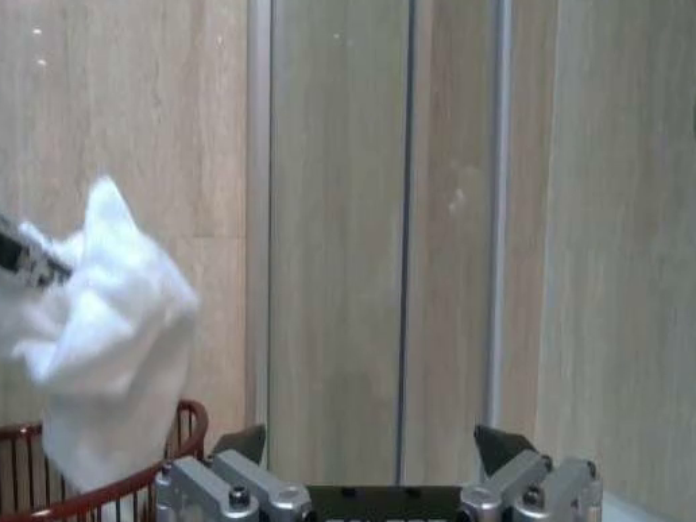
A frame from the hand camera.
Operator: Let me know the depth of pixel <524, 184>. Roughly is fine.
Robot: roughly 112 centimetres
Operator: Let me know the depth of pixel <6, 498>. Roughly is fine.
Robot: roughly 60 centimetres
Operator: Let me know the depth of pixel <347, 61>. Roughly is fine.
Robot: roughly 54 centimetres
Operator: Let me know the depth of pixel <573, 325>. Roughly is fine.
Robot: roughly 108 centimetres
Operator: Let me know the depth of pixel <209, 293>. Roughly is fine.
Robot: roughly 73 centimetres
